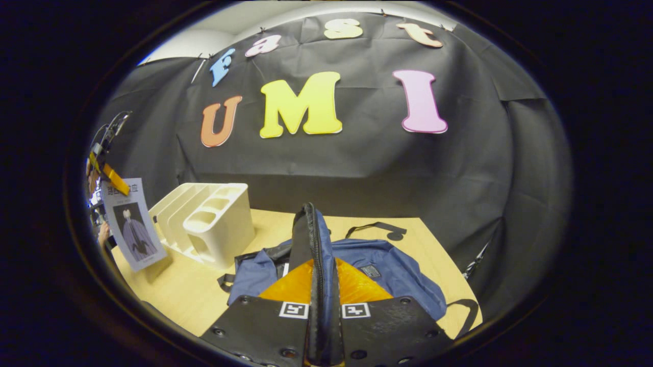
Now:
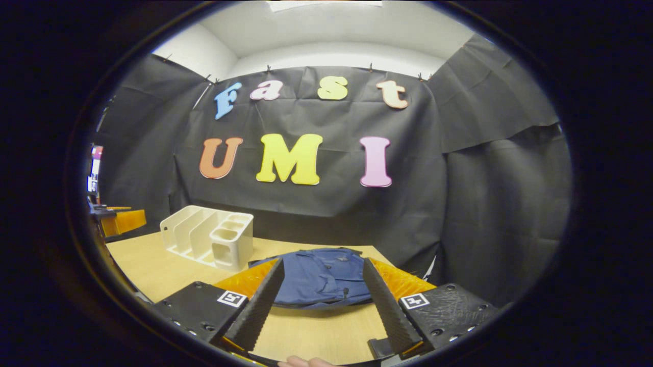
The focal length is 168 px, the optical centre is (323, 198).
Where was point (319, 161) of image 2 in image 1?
[339, 102]
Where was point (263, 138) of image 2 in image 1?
[263, 89]
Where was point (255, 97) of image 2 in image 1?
[250, 53]
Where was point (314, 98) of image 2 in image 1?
[321, 40]
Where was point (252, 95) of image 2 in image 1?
[247, 53]
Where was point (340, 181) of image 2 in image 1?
[372, 125]
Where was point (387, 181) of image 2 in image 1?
[442, 126]
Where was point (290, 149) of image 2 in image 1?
[297, 92]
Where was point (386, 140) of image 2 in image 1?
[430, 75]
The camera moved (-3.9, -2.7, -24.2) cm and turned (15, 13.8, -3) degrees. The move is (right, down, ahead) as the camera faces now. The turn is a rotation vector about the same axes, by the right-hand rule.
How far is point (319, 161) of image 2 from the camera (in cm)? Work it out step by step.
In image 1: (339, 102)
Lens distortion: too large to triangulate
Depth by eye ~ 83.2 cm
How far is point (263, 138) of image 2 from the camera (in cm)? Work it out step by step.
In image 1: (263, 89)
Lens distortion: too large to triangulate
Depth by eye ~ 84.9 cm
